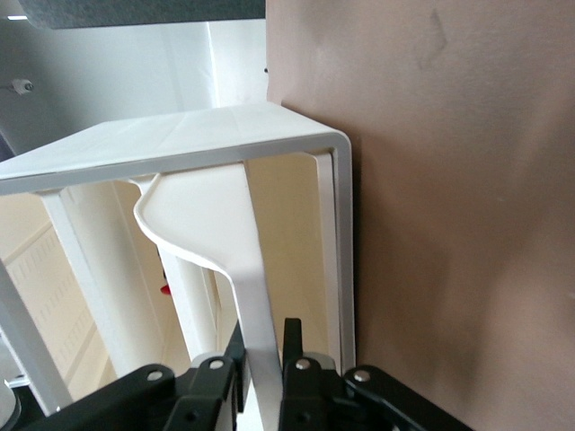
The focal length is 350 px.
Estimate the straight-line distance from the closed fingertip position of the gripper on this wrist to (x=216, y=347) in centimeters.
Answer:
19.7

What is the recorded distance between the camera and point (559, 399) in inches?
4.78

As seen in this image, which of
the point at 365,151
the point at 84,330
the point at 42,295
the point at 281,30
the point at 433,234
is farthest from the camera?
the point at 281,30

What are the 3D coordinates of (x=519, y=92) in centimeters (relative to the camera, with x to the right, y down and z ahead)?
(8.0, -4.4, 12.0)

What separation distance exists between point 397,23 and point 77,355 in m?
0.397

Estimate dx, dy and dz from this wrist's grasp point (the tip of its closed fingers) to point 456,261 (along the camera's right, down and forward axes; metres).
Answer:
(0.091, -0.042, 0.005)

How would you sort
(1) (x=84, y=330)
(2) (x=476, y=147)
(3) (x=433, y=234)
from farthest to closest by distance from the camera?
1. (1) (x=84, y=330)
2. (3) (x=433, y=234)
3. (2) (x=476, y=147)

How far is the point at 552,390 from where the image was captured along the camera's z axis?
0.123 m

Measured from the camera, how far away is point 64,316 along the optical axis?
13.11 inches

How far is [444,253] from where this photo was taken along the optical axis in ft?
0.588

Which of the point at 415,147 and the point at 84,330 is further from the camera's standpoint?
the point at 84,330

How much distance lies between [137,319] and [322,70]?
30.4 centimetres

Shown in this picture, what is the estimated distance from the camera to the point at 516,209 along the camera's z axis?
12.9 centimetres

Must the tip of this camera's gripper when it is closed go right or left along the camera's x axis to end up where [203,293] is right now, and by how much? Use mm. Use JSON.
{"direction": "left", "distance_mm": 68}

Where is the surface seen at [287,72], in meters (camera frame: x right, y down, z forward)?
(-0.003, -0.210, 0.495)

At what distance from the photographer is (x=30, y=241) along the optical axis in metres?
0.298

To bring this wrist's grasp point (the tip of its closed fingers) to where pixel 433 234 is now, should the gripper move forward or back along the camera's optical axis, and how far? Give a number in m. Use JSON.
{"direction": "forward", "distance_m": 0.022}

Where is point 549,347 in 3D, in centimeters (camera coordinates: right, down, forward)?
(9.2, 4.5, 12.2)

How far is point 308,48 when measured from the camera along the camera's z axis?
37.4cm

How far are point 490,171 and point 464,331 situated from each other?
0.266 feet

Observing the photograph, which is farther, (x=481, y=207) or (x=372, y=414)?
(x=481, y=207)

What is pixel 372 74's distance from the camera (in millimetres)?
234

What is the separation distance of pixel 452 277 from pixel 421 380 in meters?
0.088

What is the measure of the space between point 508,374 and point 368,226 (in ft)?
0.486

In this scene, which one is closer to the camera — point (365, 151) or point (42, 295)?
point (365, 151)

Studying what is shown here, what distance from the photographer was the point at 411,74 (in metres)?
0.186
